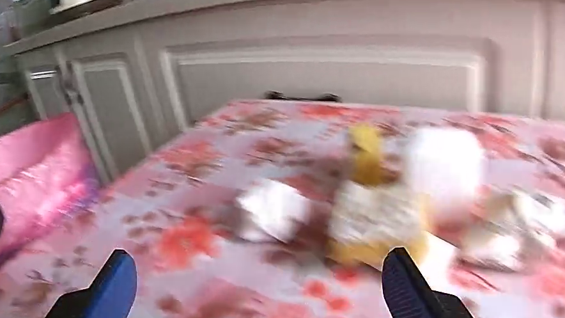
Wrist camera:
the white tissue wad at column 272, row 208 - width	2.2 inches
